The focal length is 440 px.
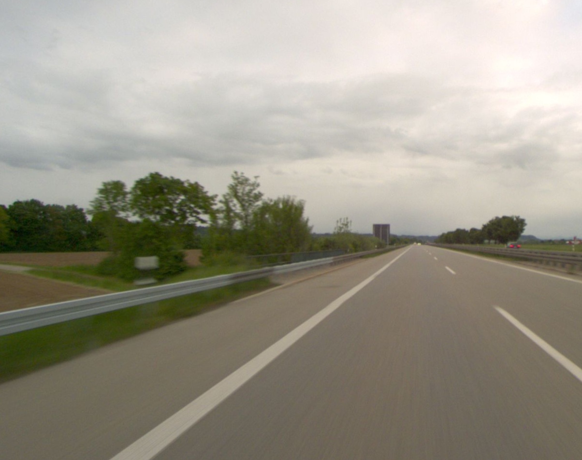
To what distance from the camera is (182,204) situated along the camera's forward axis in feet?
193

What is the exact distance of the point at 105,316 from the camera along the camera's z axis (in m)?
8.90

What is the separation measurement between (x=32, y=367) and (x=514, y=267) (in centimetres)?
2180

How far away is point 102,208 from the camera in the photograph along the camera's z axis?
63511 mm

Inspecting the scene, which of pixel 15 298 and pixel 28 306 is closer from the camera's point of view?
pixel 28 306

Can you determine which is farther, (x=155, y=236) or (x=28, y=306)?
(x=155, y=236)

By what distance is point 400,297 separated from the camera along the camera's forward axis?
1269 centimetres

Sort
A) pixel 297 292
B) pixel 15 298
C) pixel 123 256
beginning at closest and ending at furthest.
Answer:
pixel 297 292 → pixel 15 298 → pixel 123 256

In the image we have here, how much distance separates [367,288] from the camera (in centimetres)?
1586

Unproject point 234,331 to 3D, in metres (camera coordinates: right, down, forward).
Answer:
(-0.99, 2.03, 9.35)

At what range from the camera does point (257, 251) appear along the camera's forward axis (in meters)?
43.7

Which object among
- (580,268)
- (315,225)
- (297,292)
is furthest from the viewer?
(315,225)

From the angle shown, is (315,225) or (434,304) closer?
(434,304)

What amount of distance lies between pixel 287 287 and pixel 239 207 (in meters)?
31.2

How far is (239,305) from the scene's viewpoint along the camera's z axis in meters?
13.3

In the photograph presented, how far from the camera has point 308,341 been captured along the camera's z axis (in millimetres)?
7775

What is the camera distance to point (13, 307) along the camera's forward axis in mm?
31179

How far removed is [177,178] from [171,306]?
5107 centimetres

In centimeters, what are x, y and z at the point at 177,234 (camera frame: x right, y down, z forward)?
(-1248, 61, 5859)

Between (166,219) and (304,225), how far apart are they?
23464 millimetres

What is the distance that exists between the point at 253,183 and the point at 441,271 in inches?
1141

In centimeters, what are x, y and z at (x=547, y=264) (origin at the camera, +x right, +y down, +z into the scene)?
(1420, 189, 2170)

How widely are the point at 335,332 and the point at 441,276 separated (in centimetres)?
1227
